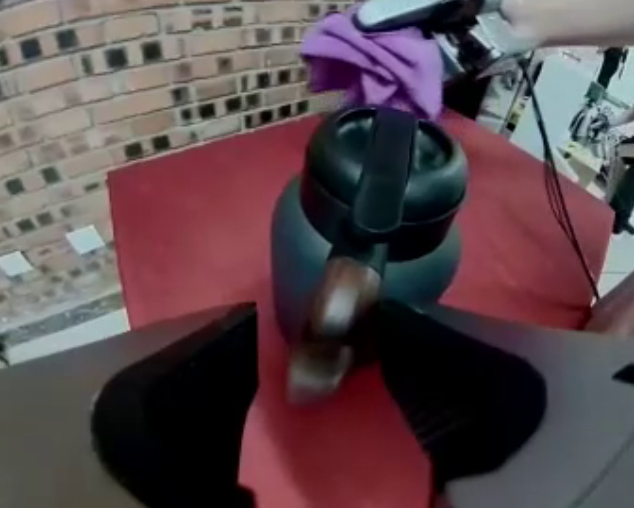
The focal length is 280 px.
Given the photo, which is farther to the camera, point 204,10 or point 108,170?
point 108,170

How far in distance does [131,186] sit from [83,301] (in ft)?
2.555

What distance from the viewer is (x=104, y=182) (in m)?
0.619

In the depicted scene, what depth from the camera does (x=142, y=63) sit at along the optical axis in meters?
0.454

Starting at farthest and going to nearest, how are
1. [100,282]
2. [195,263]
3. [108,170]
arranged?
[100,282] > [108,170] > [195,263]

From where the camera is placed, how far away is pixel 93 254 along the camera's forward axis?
2.503ft

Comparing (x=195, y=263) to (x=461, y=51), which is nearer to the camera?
(x=461, y=51)

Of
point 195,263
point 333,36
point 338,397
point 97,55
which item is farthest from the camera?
point 97,55

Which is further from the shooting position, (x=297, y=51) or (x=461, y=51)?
(x=297, y=51)

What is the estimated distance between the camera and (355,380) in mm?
279

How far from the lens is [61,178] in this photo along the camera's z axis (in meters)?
0.539

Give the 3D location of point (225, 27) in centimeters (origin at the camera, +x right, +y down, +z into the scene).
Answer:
(-21.7, -50.0, 48.8)

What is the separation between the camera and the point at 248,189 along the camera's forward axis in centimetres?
41.0

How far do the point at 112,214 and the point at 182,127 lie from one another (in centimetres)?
39.1

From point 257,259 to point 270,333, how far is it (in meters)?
0.090

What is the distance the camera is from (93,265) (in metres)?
0.793

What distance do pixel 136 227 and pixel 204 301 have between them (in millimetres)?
147

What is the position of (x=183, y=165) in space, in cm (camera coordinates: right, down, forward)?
(-22.0, -13.5, 42.5)

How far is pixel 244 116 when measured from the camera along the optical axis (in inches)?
28.04

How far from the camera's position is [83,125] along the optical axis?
18.99 inches

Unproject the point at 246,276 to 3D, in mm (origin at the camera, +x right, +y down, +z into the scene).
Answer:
(-80, 28, 330)

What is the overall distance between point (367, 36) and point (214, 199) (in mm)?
301

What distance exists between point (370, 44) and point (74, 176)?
2.443 ft
